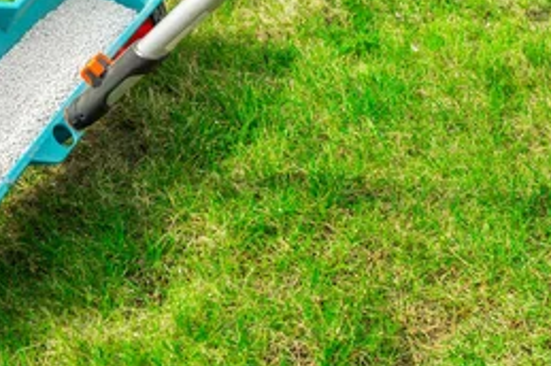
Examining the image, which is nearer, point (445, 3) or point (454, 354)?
point (454, 354)

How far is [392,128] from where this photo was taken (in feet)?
11.3

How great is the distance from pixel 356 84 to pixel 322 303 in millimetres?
863

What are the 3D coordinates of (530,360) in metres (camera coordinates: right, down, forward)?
(0.67, 0.46, 2.92)

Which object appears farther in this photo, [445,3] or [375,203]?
[445,3]

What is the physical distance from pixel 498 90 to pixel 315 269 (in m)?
0.91

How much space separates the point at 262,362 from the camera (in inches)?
114

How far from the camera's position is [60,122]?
3.01 metres

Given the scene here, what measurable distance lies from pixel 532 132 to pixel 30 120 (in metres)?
1.53

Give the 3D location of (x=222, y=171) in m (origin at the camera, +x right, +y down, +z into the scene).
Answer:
(-0.16, -0.04, 3.35)

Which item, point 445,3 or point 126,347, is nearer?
point 126,347

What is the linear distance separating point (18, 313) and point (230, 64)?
1145 mm

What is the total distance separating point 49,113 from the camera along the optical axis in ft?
10.4

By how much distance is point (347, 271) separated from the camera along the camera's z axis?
3103 millimetres

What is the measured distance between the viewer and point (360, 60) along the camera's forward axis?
145 inches

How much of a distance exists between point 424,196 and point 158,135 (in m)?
0.86

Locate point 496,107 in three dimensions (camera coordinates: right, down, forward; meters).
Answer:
(0.69, -0.24, 3.47)

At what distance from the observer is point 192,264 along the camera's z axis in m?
3.11

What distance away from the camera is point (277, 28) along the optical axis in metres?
3.79

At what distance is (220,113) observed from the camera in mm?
3512

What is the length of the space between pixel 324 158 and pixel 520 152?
1.95ft
